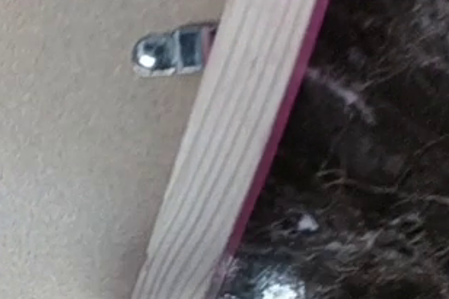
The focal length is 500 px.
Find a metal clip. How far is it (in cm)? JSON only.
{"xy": [175, 53], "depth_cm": 9.9}
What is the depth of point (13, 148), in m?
0.12
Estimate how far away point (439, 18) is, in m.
0.09
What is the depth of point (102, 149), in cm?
11.3
